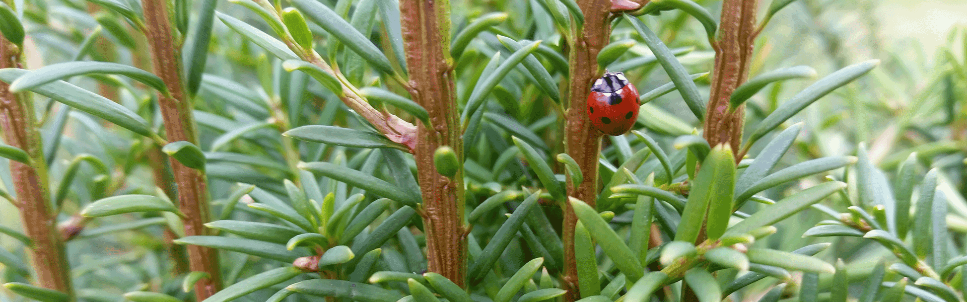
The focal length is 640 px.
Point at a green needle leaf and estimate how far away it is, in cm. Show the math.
Location: (810, 96)
Opposite edges: (747, 142), (879, 60)
Span in the image = sqrt((879 - 747)**2 + (142 - 60)**2) = 155 px
Actual span ~ 1.6 cm
Depth = focal length * actual span / span in the image = 640 * 1.6 / 155 = 6.6 cm
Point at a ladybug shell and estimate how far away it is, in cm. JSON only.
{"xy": [613, 103], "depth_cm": 7.0}
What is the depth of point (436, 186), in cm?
6.8
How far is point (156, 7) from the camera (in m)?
0.074
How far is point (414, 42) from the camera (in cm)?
6.2
